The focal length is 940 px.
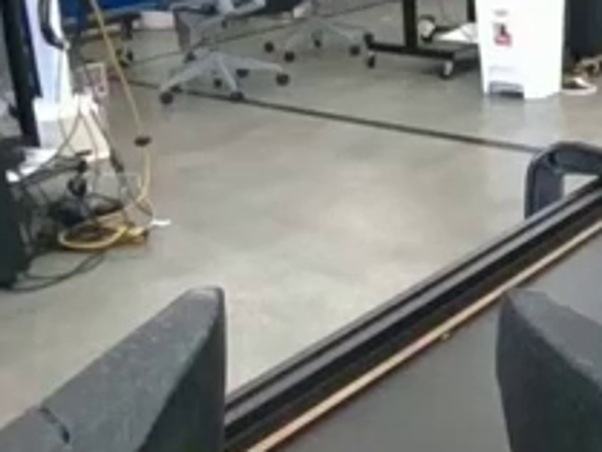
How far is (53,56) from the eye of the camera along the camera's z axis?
4064 millimetres

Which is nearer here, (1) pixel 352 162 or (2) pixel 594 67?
(1) pixel 352 162

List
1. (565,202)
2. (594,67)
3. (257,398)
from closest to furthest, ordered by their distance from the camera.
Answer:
(257,398)
(565,202)
(594,67)

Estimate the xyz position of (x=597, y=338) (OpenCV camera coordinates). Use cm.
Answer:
(2.9, 1.1, 9.2)

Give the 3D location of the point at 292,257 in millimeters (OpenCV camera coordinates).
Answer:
(-32, 105, 3220)

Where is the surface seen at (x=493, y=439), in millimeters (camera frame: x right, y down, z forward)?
(89, 98, 441)

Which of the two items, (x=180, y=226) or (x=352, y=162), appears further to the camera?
(x=352, y=162)

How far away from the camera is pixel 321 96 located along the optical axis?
17.513ft

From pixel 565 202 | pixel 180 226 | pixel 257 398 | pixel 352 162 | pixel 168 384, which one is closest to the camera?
pixel 168 384

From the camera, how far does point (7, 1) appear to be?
12.279 ft

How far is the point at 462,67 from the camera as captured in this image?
569.3 centimetres

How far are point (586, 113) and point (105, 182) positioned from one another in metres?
2.31

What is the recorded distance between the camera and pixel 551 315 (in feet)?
0.32

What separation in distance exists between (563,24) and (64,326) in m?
3.15

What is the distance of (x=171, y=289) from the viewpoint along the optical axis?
121.17 inches

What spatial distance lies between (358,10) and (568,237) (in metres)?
6.28

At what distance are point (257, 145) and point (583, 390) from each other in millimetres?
4518

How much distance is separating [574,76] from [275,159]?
1.82 meters

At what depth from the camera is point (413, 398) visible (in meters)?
0.48

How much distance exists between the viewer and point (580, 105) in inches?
184.17

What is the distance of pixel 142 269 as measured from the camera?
128.28 inches

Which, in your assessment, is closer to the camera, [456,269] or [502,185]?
[456,269]

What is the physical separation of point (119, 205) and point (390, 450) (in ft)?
11.51
